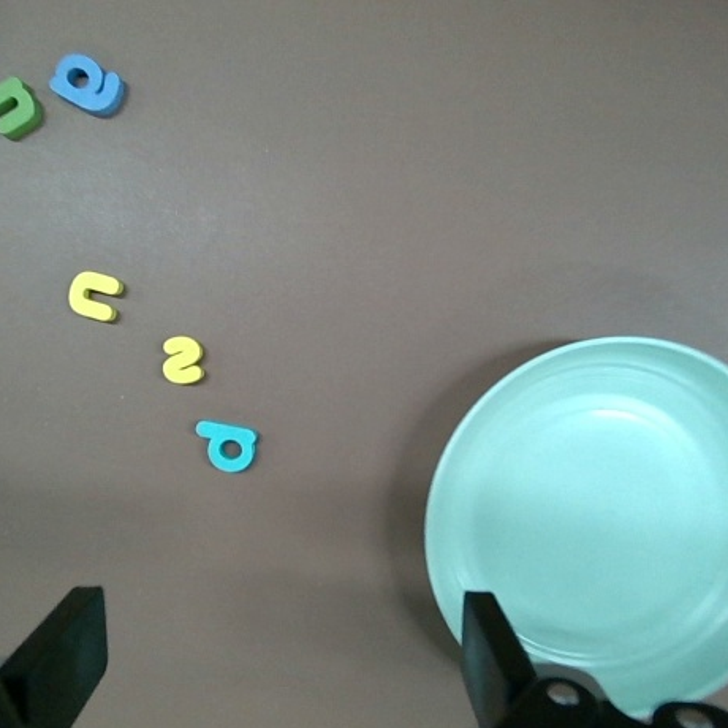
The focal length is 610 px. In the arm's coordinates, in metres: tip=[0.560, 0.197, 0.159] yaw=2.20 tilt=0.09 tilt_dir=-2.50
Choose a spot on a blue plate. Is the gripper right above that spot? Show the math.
Blue plate: pixel (619, 489)
Where the gripper would land: (307, 484)
Error right in the image ~ 0.168 m
Error up in the image ~ -0.004 m
Image right, in the arm's axes = (cos(yaw), sin(yaw)) = (cos(2.20), sin(2.20)) = (-0.589, 0.808)
Image up, in the arm's axes = (-sin(yaw), cos(yaw)) = (-0.808, -0.589)
Move = error right * image right + error up * image up = 0.168 * (-0.589, 0.808) + (-0.004) * (-0.808, -0.589) = (-0.096, 0.138) m
Target = tip + move = (0.560, 0.197) + (-0.096, 0.138) = (0.464, 0.335) m
Distance to move = sqrt((-0.096)**2 + 0.138**2) = 0.168 m
Lined up (within 0.02 m)? 0.168 >= 0.02, so no
